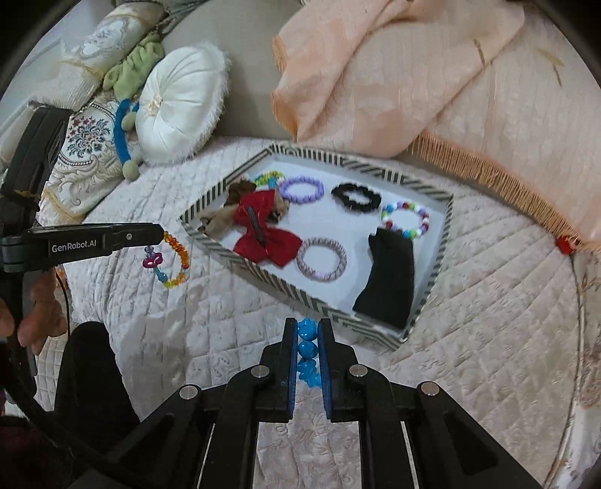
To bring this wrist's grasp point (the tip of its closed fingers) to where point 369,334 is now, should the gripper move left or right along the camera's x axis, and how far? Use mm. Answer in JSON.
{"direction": "right", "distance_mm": 58}

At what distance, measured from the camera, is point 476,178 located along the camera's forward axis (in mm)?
297

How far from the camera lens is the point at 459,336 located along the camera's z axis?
19.2 cm

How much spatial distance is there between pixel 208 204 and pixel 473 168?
1.454ft

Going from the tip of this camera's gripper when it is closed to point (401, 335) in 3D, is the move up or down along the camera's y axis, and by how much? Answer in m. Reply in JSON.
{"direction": "down", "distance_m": 0.027}

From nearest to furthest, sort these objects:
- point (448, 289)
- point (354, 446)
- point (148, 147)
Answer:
point (354, 446) < point (448, 289) < point (148, 147)

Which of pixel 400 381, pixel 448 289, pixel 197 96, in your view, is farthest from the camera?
pixel 197 96

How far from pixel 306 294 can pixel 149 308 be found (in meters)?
0.213

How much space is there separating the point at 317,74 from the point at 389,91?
5.30 inches

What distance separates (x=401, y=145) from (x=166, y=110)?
0.556m

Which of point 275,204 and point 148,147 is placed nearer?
point 275,204

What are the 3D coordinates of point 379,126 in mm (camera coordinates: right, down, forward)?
(134, -243, 334)

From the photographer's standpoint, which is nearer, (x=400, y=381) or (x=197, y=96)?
(x=400, y=381)

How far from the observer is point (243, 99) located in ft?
1.598

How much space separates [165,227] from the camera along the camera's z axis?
0.356m

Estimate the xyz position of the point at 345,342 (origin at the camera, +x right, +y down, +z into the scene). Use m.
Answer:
(0.041, 0.072, 0.211)

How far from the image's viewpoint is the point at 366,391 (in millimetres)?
67

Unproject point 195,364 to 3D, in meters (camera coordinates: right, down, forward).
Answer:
(-0.112, 0.102, 0.209)

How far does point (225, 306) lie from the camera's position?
0.248 m

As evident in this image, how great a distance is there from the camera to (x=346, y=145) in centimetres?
39.6

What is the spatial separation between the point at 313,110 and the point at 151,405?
53.9 centimetres

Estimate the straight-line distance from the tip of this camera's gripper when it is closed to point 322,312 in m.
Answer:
0.093

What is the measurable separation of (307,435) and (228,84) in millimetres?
673

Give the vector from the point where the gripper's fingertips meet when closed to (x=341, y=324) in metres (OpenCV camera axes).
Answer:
(0.036, 0.018, 0.088)

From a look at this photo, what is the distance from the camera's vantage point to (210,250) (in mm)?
303

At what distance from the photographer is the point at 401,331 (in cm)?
20.2

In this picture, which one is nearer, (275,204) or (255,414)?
(255,414)
